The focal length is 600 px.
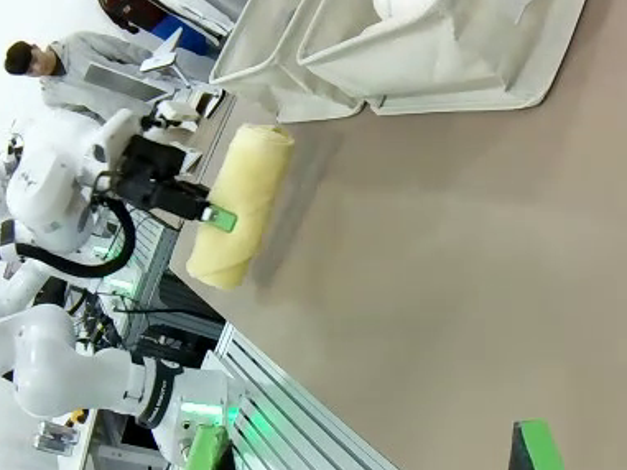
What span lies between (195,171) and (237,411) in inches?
42.44

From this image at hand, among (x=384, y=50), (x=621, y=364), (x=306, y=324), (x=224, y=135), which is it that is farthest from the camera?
(x=224, y=135)

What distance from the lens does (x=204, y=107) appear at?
2166 millimetres

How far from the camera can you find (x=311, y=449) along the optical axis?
2.693 ft

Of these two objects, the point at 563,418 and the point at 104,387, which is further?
the point at 104,387

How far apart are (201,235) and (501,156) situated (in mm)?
450

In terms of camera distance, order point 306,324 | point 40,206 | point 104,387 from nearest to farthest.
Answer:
point 306,324, point 40,206, point 104,387

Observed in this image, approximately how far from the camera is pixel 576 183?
1.337 feet

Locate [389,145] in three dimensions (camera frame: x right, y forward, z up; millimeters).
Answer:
(82, 655, 100)

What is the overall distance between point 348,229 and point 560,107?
282 mm

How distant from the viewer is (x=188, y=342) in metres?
2.22

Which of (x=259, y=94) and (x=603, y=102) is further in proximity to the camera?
(x=259, y=94)

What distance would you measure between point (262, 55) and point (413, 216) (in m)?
0.49

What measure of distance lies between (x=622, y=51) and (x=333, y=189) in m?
0.39

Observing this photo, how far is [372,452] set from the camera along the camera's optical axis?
0.71 meters

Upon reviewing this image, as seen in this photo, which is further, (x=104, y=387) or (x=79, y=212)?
(x=104, y=387)

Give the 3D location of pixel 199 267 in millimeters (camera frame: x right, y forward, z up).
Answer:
(-154, 796, -41)

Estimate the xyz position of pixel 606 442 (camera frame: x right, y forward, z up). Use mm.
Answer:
(174, 310, -122)

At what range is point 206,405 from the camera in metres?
1.05

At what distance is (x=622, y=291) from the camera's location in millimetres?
343

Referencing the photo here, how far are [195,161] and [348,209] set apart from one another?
4.622 feet

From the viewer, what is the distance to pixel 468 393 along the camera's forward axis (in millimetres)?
421

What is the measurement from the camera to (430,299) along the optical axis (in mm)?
499
